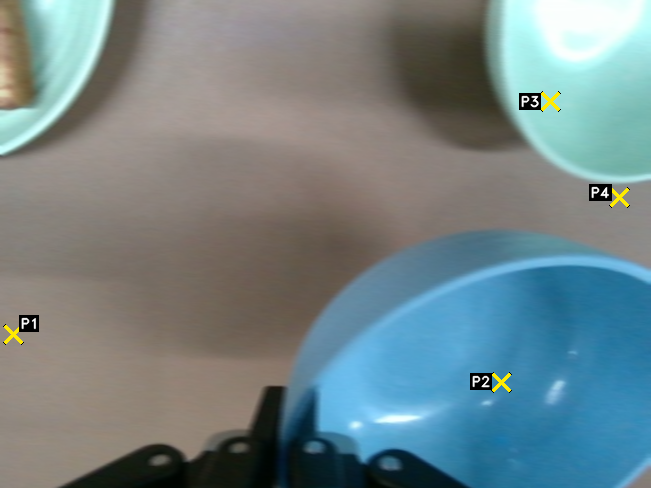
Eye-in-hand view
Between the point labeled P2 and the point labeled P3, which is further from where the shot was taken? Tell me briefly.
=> The point labeled P3, it's more distant.
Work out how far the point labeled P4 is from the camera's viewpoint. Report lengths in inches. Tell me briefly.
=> Close to 10.5 inches.
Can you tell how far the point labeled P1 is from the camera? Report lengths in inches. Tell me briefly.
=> I'd estimate 10.3 inches.
